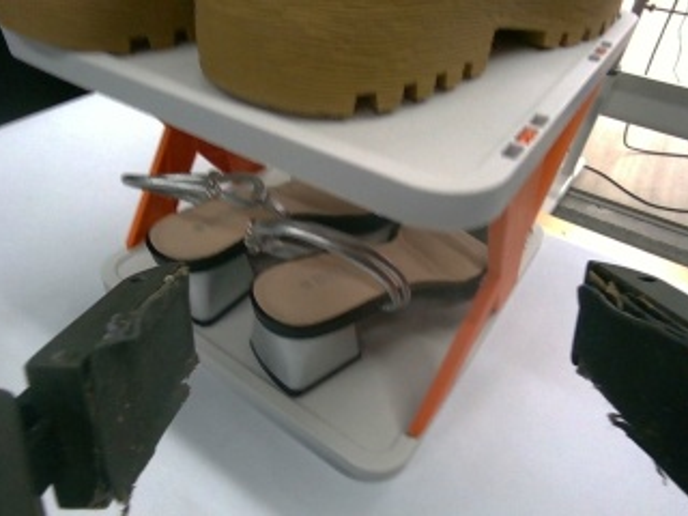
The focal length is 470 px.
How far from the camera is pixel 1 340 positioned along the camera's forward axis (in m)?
0.29

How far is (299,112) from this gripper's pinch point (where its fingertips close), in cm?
6.9

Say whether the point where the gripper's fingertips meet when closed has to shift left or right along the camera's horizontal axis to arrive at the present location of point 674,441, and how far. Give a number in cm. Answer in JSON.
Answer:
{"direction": "right", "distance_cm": 4.2}

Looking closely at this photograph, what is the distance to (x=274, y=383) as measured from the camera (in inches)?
10.30

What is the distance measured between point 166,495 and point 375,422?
0.356ft

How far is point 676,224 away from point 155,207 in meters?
1.68

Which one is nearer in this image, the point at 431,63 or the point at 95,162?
the point at 431,63

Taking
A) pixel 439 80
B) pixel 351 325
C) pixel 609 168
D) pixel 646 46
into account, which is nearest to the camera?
pixel 439 80

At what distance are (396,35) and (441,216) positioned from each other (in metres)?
0.06

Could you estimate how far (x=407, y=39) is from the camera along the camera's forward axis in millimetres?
149

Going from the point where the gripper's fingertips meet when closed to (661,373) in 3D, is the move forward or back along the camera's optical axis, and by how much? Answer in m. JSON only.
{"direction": "back", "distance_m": 0.040}

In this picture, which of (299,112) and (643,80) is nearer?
(299,112)

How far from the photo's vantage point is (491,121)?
0.15m

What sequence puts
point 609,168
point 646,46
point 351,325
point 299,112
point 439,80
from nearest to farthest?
point 299,112 → point 439,80 → point 351,325 → point 646,46 → point 609,168

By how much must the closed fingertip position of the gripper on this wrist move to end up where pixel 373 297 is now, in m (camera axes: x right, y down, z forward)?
(0.007, 0.015, 0.140)

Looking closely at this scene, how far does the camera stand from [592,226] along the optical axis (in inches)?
57.73

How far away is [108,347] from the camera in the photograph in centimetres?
6.6

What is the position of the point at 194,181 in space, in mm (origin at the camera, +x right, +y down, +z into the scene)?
(-80, -41, 250)

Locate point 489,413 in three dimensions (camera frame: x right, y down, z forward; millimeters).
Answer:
(83, 88, 265)

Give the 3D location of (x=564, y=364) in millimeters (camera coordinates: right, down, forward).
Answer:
(139, 67, 293)

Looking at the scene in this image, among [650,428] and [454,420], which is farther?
[454,420]

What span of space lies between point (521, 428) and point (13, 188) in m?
0.44

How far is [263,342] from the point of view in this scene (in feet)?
0.83

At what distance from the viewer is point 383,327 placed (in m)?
0.29

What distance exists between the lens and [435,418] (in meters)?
0.26

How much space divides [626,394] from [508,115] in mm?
107

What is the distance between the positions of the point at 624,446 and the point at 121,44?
1.034 ft
